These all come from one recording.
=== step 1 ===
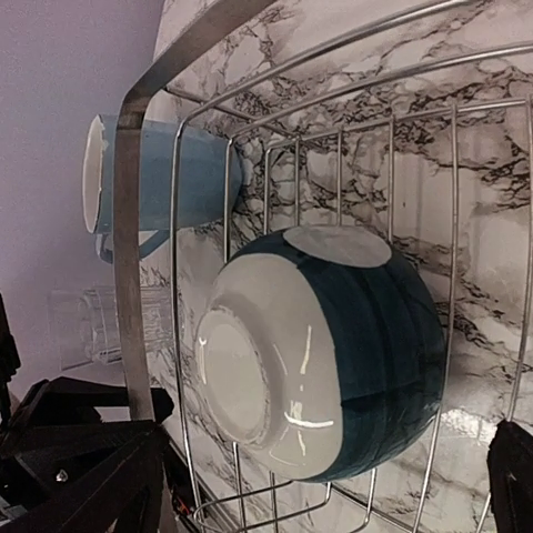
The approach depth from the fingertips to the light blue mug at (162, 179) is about 6.7 inches.
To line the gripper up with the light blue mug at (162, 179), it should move 4.0 inches to the left and 1.4 inches up.
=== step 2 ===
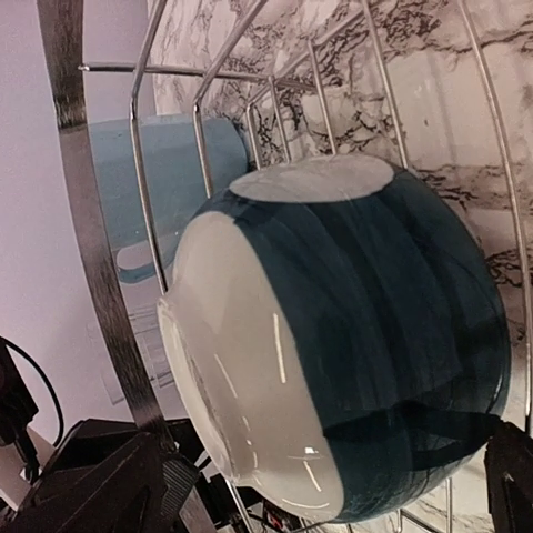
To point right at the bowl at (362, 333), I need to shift 0.3 inches to the right and 1.8 inches up.
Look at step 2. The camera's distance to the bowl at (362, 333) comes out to 2.8 inches.
